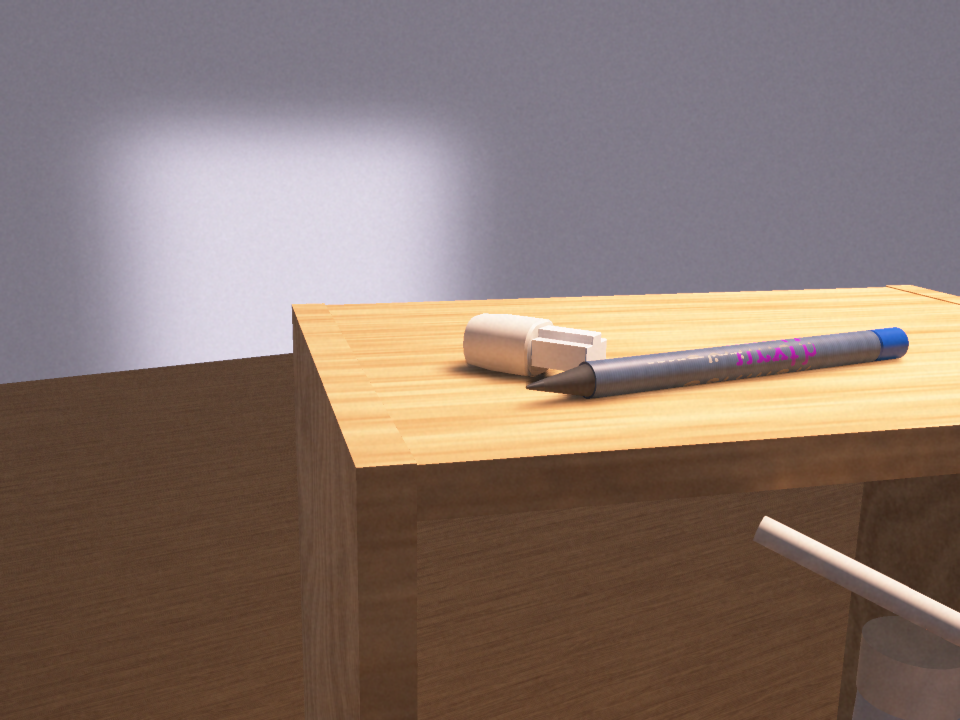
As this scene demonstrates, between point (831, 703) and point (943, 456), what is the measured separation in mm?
2013

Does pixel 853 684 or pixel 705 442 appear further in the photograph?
pixel 853 684

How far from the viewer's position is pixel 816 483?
0.666 ft

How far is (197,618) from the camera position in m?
2.30

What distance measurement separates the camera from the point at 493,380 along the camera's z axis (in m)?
0.24

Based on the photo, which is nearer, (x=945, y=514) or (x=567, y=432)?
(x=567, y=432)

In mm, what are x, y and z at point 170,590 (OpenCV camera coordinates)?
(-778, 579, 2435)

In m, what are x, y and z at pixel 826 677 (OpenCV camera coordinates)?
(0.748, 0.685, 2.091)

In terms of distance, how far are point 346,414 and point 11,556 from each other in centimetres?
275.1

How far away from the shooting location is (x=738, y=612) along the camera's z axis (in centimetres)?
236.6

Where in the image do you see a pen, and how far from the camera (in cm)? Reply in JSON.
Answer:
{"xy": [724, 363], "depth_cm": 23.6}

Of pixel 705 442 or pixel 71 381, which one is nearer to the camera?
pixel 705 442

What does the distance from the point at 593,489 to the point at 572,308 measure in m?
0.15

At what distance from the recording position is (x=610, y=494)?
191mm

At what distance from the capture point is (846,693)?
0.43 m

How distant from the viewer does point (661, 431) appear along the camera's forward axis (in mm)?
201

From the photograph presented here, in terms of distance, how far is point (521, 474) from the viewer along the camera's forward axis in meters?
0.18
